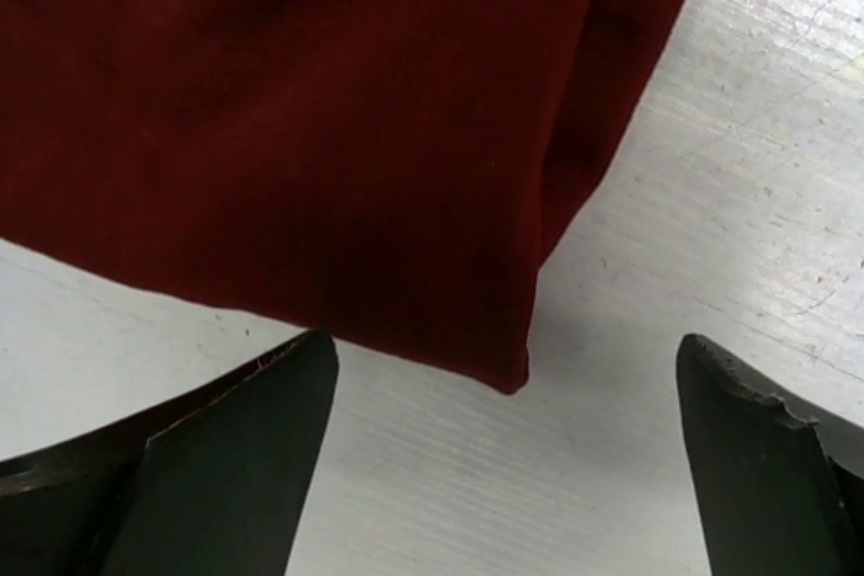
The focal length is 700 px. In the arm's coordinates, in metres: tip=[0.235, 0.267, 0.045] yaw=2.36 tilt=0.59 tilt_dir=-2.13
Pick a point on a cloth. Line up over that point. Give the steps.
Cloth: pixel (285, 68)
Where the gripper would land: (521, 315)
Gap right in the picture ~ -0.051 m
Gap up in the picture ~ 0.057 m
Picture right, in the arm's axes = (cos(yaw), sin(yaw)) = (cos(2.36), sin(2.36)) = (-0.710, 0.704)
Picture up, in the arm's axes = (-sin(yaw), cos(yaw)) = (-0.704, -0.710)
Move = gap right * picture right + gap up * picture up = -0.051 * (-0.710, 0.704) + 0.057 * (-0.704, -0.710) = (-0.004, -0.076) m
New position = tip + move = (0.235, 0.267) + (-0.004, -0.076) = (0.231, 0.191) m
Distance to move = sqrt((-0.004)**2 + (-0.076)**2) = 0.076 m
Lined up before moving (within 0.02 m)? 0.076 >= 0.02, so no
